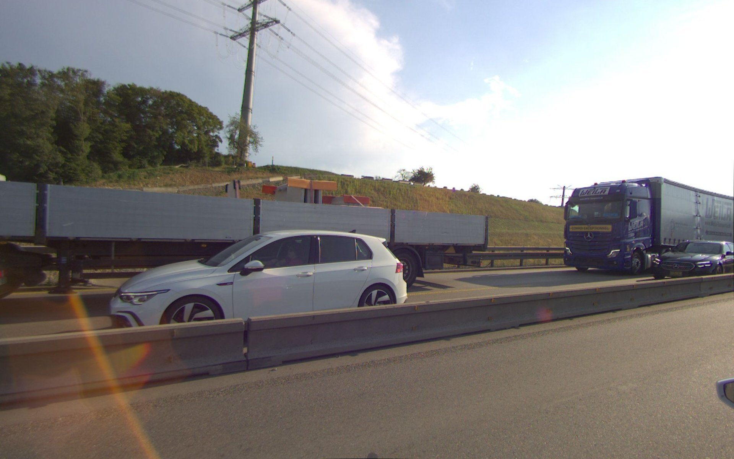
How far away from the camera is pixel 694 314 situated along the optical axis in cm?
726

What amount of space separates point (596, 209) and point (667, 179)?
10.4 feet

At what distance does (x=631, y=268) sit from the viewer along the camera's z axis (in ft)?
51.0

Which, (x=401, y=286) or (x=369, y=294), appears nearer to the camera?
(x=369, y=294)

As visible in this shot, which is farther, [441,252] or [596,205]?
[596,205]

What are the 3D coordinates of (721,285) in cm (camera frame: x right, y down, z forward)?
(1045, 153, 1117)

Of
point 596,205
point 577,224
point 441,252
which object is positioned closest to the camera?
point 441,252

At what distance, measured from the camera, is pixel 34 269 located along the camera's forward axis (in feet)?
22.4

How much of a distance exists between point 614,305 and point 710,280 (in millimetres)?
5525

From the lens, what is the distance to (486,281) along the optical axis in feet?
37.0

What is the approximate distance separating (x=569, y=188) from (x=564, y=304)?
11.6 metres

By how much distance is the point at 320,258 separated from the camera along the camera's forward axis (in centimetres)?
570

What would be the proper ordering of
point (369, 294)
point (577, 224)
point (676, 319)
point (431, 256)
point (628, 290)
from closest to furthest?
point (369, 294) → point (676, 319) → point (628, 290) → point (431, 256) → point (577, 224)

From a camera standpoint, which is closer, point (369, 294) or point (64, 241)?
point (369, 294)

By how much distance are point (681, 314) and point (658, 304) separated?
0.95 metres

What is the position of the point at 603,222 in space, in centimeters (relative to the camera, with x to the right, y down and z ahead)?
(951, -40, 1533)

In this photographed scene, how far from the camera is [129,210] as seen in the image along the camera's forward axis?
657 cm

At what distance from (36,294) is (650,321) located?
11527mm

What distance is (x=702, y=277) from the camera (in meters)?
10.6

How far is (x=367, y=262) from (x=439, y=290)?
3.97 meters

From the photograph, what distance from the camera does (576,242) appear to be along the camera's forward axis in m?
16.2

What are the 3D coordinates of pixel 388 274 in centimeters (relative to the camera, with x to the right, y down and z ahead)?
(29, 63, 595)

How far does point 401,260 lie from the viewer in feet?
20.4
